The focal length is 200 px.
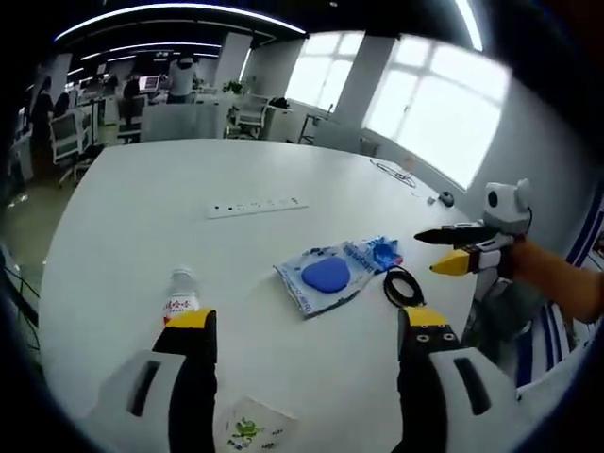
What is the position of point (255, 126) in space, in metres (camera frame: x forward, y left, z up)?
(2.926, 0.861, 1.609)

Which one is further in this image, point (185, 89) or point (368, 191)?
point (185, 89)

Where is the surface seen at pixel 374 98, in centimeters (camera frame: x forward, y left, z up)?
(233.6, -96.4, 181.4)

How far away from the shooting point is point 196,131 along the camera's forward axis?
0.84m

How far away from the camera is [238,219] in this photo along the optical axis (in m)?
0.44

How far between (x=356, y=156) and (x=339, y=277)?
49.50 inches

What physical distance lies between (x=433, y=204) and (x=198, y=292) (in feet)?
4.63

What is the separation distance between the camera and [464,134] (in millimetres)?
1557

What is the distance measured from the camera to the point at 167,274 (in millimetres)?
265

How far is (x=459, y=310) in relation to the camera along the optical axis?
0.40m

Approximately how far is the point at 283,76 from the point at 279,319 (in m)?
5.16

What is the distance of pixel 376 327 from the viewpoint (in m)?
0.32

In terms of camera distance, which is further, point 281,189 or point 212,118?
point 212,118

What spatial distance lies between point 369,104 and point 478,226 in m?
2.87

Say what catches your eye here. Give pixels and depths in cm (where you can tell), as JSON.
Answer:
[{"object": "smaller blue packet", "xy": [382, 252], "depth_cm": 49.4}, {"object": "small printed sachet", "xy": [247, 430]}, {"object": "white power strip", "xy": [257, 205], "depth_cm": 50.5}, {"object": "white table", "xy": [124, 218]}, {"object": "coiled black cable", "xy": [401, 285]}, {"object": "water bottle", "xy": [180, 294]}]

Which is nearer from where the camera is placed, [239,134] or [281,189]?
[281,189]

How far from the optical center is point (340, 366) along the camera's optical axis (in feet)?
0.79

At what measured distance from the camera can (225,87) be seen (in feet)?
8.63
